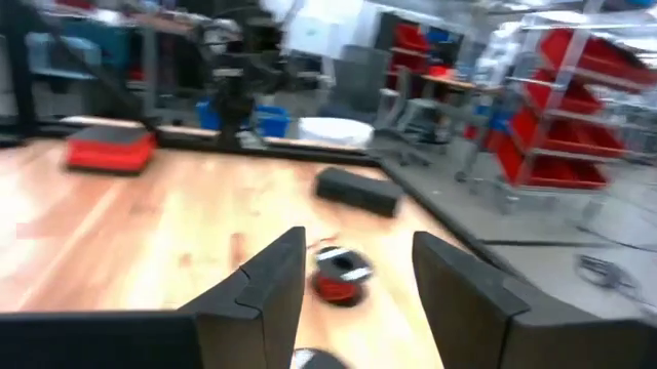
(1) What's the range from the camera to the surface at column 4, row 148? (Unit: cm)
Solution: Around 55.2 cm.
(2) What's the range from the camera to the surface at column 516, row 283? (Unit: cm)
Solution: Around 7.0 cm.
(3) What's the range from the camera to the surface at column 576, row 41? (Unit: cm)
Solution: Around 248.9 cm.
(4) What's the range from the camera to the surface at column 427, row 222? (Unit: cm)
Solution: Around 59.9 cm.
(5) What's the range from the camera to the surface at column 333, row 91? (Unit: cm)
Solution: Around 337.2 cm.
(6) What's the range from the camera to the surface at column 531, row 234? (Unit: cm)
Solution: Around 258.6 cm.
